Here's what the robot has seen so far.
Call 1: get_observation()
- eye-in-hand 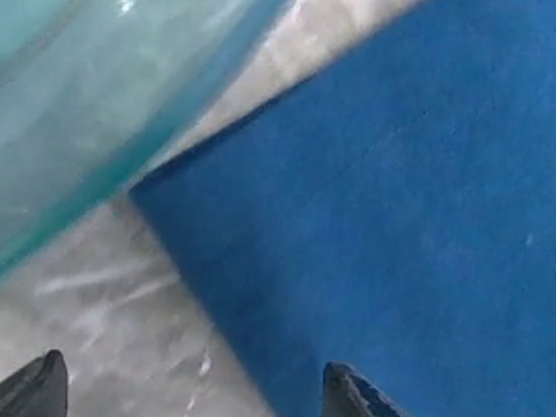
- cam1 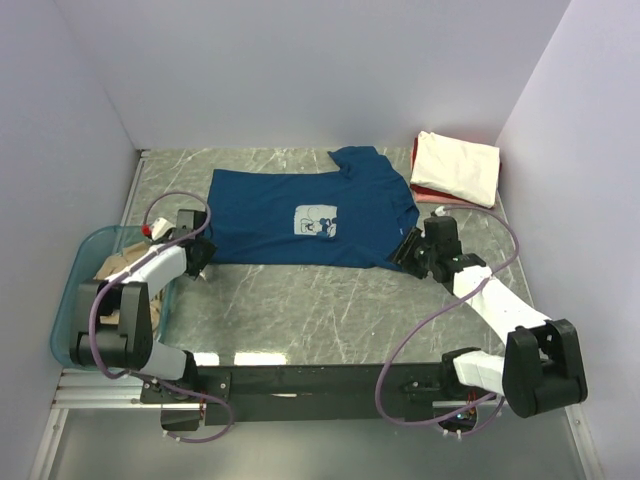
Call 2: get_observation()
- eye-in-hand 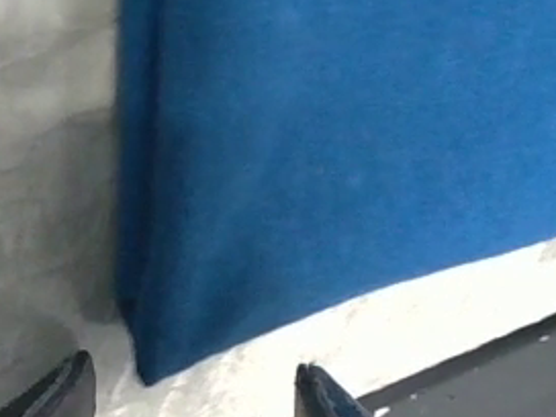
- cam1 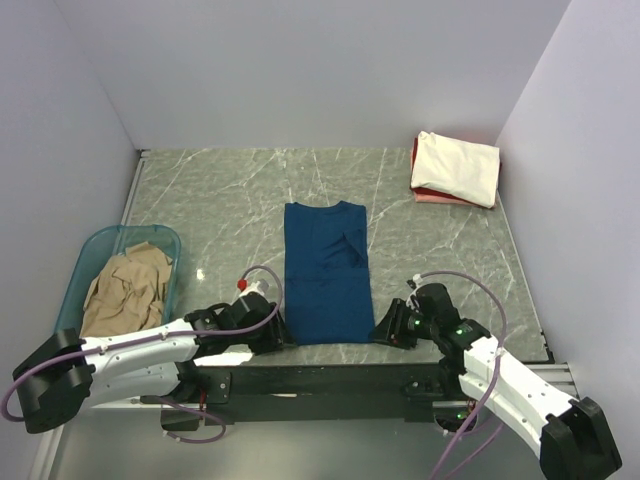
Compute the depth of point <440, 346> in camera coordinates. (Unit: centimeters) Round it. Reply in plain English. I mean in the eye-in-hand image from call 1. Estimated at 18 centimetres.
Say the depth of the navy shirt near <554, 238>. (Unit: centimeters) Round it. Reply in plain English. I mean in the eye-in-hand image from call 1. Roughly 19 centimetres.
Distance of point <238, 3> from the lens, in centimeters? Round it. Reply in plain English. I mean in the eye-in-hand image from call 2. Roughly 12 centimetres from the viewpoint.
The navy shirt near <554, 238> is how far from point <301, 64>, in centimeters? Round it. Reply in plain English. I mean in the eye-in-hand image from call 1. 7 centimetres
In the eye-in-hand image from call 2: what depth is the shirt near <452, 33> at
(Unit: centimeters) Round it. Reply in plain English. It's roughly 16 centimetres from the lens.
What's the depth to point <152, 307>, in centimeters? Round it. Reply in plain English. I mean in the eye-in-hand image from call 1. Around 16 centimetres.
